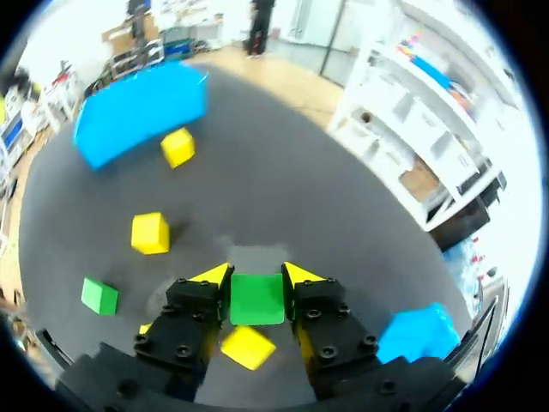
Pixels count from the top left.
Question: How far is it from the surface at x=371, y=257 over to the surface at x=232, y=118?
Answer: Just about 0.299 meters.

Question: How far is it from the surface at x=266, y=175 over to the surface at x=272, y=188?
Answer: Just about 0.021 meters.

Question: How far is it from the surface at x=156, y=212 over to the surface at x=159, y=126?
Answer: Just about 0.149 meters.

